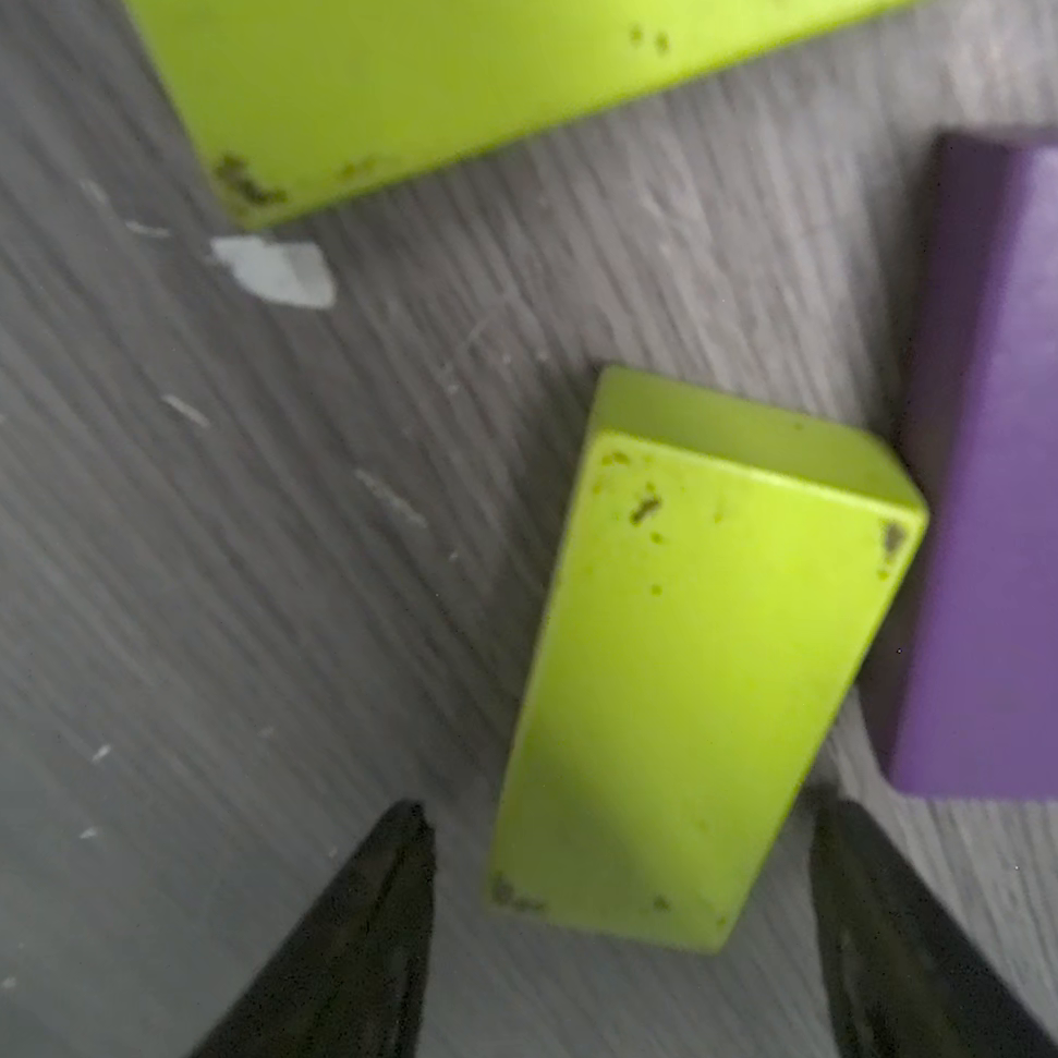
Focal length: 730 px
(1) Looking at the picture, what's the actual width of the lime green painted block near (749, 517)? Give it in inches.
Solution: roughly 1.2 inches
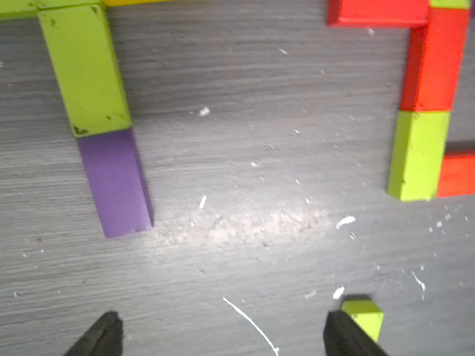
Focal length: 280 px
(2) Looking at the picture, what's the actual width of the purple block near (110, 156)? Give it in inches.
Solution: roughly 1.2 inches
